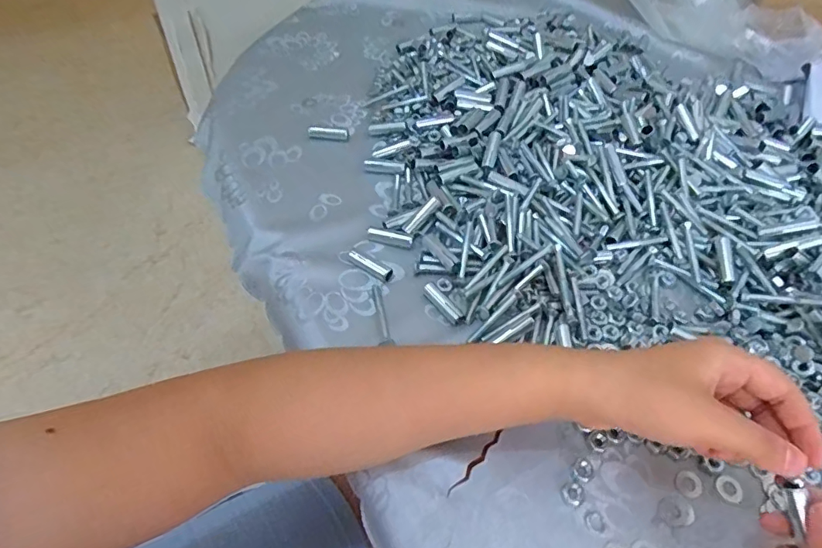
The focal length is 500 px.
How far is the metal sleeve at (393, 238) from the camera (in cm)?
42.2
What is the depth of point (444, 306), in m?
0.38
